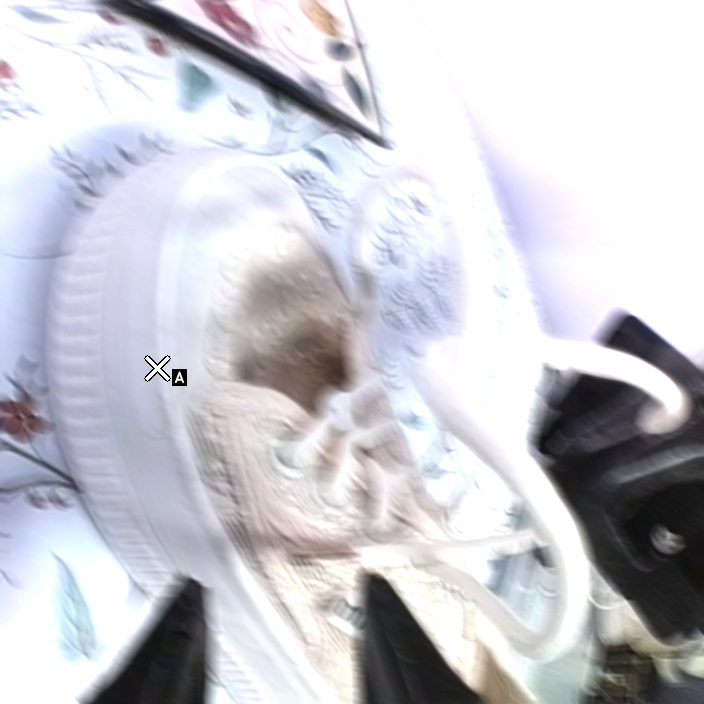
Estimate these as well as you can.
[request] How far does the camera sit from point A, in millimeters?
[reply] 105
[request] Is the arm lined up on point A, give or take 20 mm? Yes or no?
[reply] no
